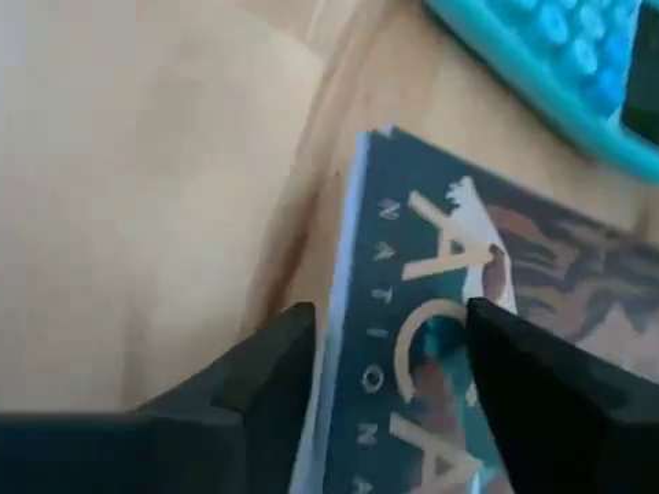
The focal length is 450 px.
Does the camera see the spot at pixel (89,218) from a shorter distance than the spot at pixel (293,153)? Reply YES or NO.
YES

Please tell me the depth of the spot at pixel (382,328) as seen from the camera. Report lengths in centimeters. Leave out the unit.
10.1

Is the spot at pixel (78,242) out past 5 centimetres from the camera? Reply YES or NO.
YES

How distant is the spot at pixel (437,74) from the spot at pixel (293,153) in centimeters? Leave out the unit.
6.9

